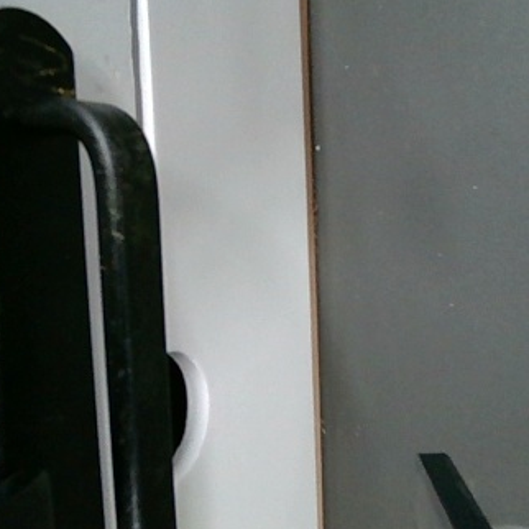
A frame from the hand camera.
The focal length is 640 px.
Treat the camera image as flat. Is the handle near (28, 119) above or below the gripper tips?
In the camera image, the handle near (28, 119) is above the gripper tips.

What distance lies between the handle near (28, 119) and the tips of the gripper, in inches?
Measured from the fingertips, the handle near (28, 119) is 4.1 inches away.

